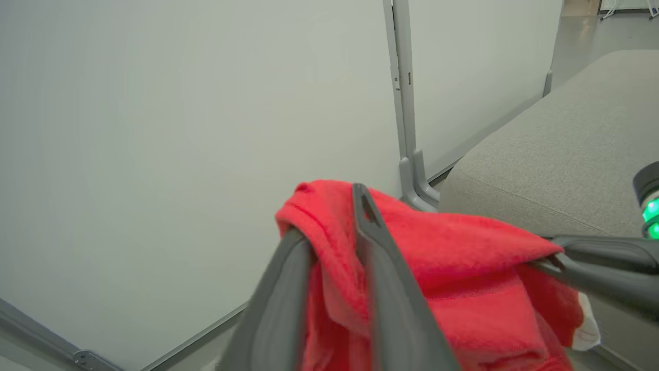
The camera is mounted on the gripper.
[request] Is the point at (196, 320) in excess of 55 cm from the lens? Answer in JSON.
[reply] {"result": true}
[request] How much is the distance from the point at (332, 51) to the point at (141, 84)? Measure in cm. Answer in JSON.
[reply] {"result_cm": 40}
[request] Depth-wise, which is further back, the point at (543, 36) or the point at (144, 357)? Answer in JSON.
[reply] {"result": "point at (543, 36)"}
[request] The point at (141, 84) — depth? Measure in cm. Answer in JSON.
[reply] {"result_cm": 43}
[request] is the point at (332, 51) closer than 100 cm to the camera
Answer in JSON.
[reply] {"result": true}
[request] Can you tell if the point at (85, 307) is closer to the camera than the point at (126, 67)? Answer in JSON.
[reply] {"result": false}
